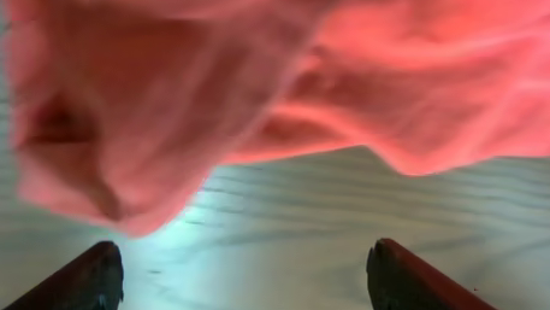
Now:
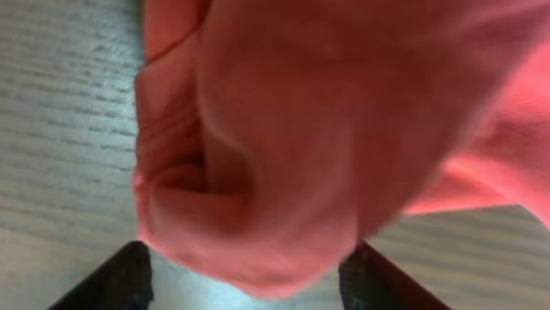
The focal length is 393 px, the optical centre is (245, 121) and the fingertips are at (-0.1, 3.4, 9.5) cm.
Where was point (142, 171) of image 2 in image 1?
[18, 132]
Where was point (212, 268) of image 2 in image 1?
[82, 209]
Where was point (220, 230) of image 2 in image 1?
[83, 172]
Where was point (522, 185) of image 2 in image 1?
[358, 126]
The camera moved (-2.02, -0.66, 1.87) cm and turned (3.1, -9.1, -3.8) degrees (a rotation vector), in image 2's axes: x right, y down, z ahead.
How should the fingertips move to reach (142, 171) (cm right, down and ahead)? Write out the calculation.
Match in image 1: (18, 132)
Lens distortion: small
With the camera's turn undone = (18, 132) rotated by (-3.1, 9.1, 3.8) degrees = (94, 140)
Parallax in x = 94 - 142 = -48 px
Pixels from centre = 94 - 245 = -151 px
Depth = (focal length · move right - pixels from centre · move ahead) / parallax = (393 · (-2.02) - (-151) · 1.87) / (-48) = (-793.86 - (-282.37)) / (-48) = -511.49 / (-48) = 10.7 cm
Right of the camera = (x - centre x) · depth / focal length = (142 - 245) · 10.7 / 393 = -2.8 cm
Down from the camera = (y - centre y) · depth / focal length = (171 - 121) · 10.7 / 393 = 1.4 cm
Offset = (right, down, depth) - fingertips = (-2.8, 1.4, 10.7) - (-0.1, 3.4, 9.5) = (-2.7, -2.0, 1.2) cm
Between the fingers? no
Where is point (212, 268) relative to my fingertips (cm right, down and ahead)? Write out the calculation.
Match in image 1: (82, 209)
Lens distortion: small
With the camera's turn undone = (82, 209) rotated by (-3.1, 9.1, 3.8) degrees = (144, 218)
Parallax in x = 144 - 212 = -68 px
Pixels from centre = 144 - 245 = -101 px
Depth = (focal length · move right - pixels from centre · move ahead) / parallax = (393 · (-2.02) - (-101) · 1.87) / (-68) = (-793.86 - (-188.87)) / (-68) = -604.99 / (-68) = 8.9 cm
Right of the camera = (x - centre x) · depth / focal length = (212 - 245) · 8.9 / 393 = -0.7 cm
Down from the camera = (y - centre y) · depth / focal length = (268 - 121) · 8.9 / 393 = 3.3 cm
Offset = (right, down, depth) - fingertips = (-0.7, 3.3, 8.9) - (-0.1, 3.4, 9.5) = (-0.6, -0.1, -0.6) cm
Between the fingers? yes
